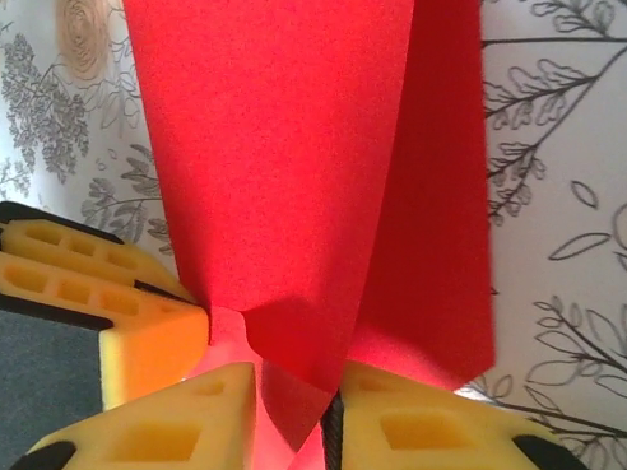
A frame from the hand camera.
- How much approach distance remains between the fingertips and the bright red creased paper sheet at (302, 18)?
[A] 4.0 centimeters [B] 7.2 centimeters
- A
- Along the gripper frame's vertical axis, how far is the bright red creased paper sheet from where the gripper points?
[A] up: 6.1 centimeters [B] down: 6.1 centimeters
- A
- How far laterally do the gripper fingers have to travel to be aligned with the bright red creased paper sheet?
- right: 0.3 centimeters
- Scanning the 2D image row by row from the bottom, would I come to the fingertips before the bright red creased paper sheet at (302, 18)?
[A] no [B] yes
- B
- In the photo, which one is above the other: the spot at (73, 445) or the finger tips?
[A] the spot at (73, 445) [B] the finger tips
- B
